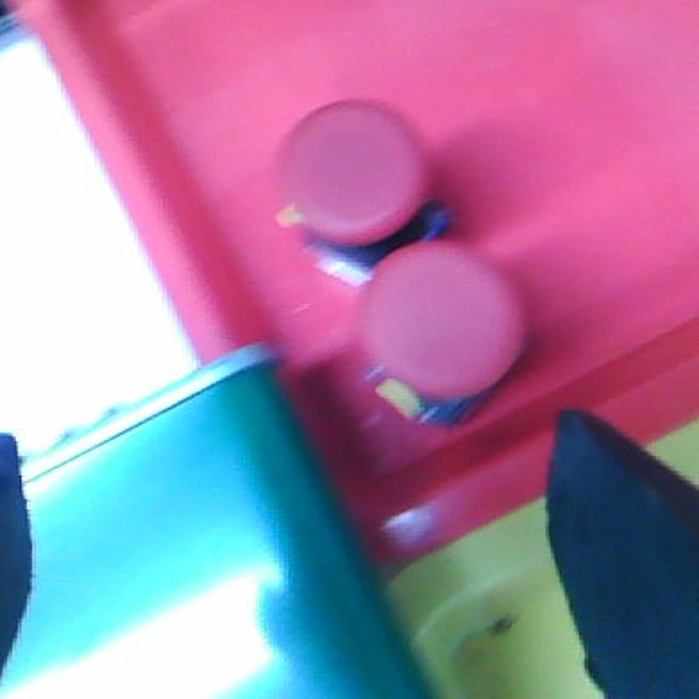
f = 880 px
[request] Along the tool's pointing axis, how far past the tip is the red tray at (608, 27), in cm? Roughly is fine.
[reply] around 20 centimeters
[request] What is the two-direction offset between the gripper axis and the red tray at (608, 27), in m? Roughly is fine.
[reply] right by 0.10 meters / up by 0.04 meters
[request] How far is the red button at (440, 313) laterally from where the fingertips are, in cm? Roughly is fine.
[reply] right by 3 centimeters
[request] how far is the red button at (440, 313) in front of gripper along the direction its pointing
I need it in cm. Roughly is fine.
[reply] around 9 centimeters
